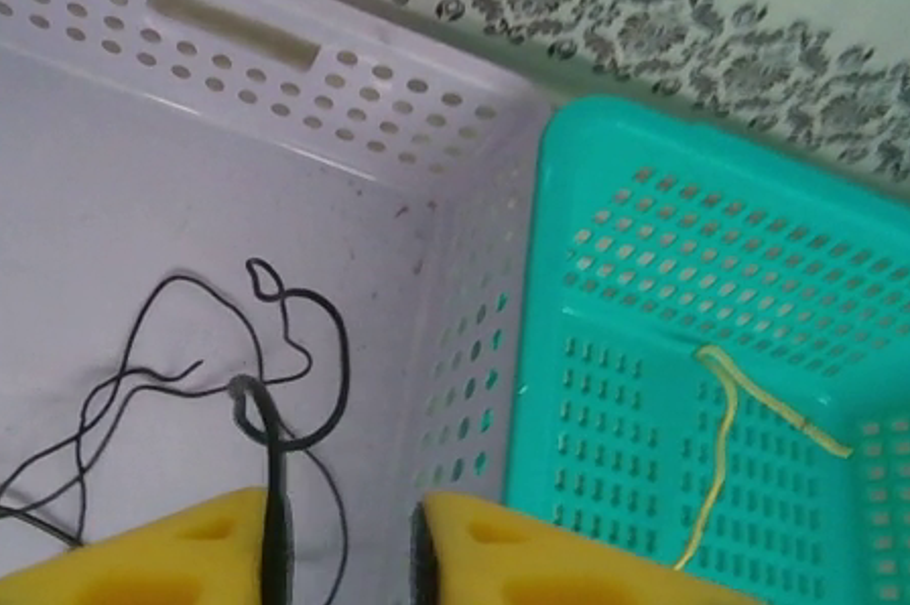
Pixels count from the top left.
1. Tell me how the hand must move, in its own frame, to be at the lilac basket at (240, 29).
Left 43 mm; up 9 mm; forward 241 mm
